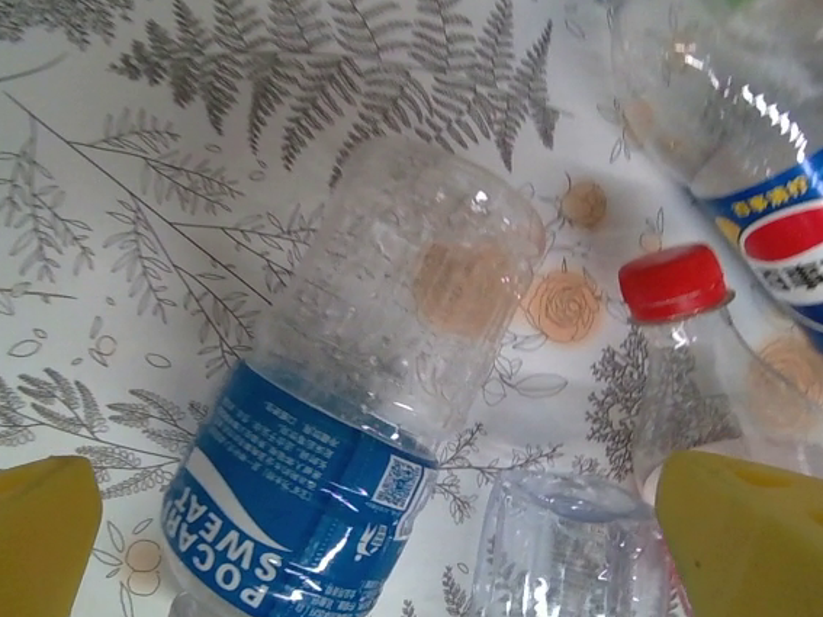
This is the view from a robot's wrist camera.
If the arm picks up objects in order from the right of the image to the left, which does it grab first, the red-capped bottle @ column 674, row 346 or the blue Pocari Sweat label @ column 301, row 484?
1: the blue Pocari Sweat label
2: the red-capped bottle
Answer:
2
Is the statement 'the red-capped bottle @ column 674, row 346 is to the right of the gripper, as the camera sees it' false or true?
1: true
2: false
Answer:
1
